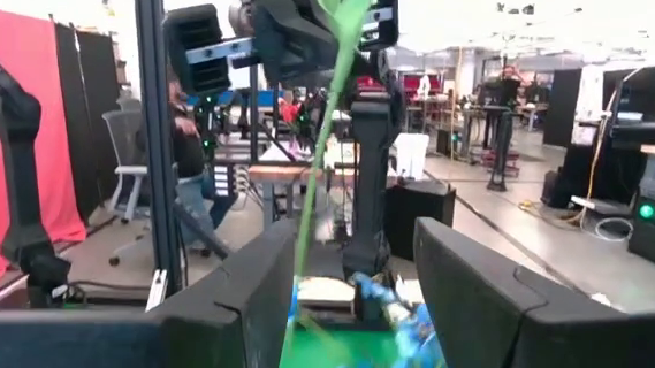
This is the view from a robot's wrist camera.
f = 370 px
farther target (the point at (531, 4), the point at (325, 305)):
point at (531, 4)
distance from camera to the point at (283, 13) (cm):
25
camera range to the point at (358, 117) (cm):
61
